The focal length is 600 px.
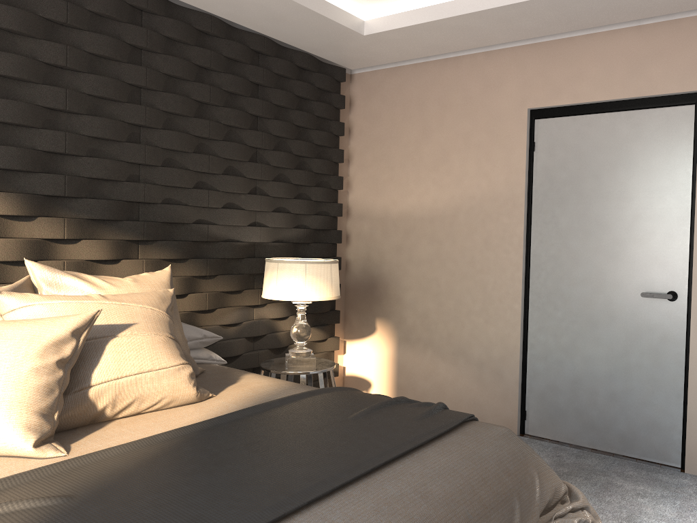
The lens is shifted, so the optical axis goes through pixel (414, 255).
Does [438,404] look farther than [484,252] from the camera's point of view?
No

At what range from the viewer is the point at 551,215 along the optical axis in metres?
3.77

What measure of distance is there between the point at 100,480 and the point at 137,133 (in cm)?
215

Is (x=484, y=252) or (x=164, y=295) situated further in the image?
(x=484, y=252)

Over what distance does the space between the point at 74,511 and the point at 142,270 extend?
2.01 meters

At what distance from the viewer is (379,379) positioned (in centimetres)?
448

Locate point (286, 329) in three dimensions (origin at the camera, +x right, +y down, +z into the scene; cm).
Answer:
(-87, 50, 405)

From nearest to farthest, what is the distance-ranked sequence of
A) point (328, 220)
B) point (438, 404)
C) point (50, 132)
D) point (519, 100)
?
1. point (438, 404)
2. point (50, 132)
3. point (519, 100)
4. point (328, 220)

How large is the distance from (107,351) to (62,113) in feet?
4.72

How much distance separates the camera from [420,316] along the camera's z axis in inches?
168

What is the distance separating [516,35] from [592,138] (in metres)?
0.78

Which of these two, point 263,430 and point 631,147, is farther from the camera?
point 631,147

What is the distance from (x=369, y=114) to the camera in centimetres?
452

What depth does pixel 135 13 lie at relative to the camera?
3076mm

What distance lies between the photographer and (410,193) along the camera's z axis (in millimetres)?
4309

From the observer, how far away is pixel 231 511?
52.8 inches

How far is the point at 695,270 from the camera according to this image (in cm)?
326

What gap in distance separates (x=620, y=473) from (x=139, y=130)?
315 centimetres

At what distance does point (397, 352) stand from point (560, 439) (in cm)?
130

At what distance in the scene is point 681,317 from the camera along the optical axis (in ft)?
11.0

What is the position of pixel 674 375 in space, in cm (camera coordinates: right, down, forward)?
(147, 68, 337)

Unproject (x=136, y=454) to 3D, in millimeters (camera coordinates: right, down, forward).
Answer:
(-754, 539, 1624)

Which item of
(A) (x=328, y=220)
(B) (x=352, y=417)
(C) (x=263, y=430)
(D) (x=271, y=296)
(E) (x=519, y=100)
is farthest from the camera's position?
(A) (x=328, y=220)
